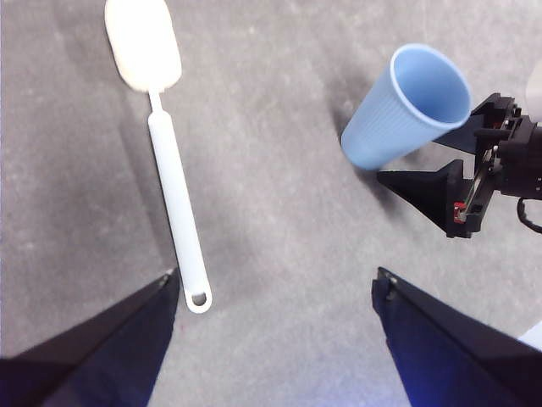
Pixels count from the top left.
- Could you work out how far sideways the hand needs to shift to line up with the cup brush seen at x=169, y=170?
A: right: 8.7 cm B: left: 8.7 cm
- B
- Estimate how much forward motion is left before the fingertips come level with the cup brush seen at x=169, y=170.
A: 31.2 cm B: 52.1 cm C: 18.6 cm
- C
